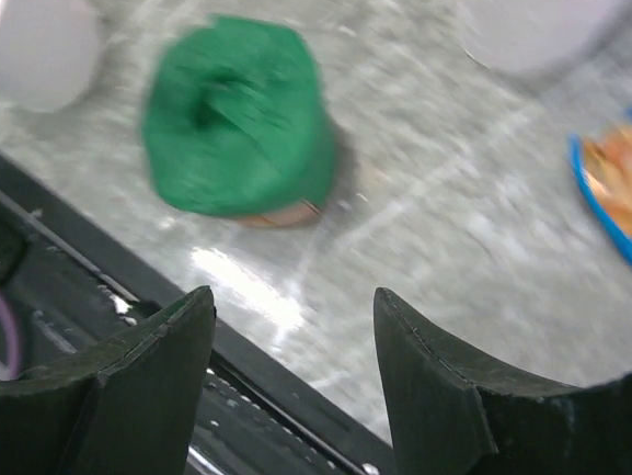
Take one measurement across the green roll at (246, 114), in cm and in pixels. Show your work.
Real size: about 10.9 cm
Edges: (143, 128), (323, 105)
Apparent size = sqrt((323 - 143)^2 + (128 - 105)^2) = 181 px
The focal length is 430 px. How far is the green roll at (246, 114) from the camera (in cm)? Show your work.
Distance from the camera = focal length * real size / apparent size = 430 * 10.9 / 181 = 25.9 cm
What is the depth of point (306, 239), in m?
0.345
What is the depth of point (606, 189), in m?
0.278
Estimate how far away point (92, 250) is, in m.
0.393
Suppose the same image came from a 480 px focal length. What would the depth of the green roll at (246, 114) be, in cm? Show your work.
Distance from the camera = focal length * real size / apparent size = 480 * 10.9 / 181 = 28.9 cm
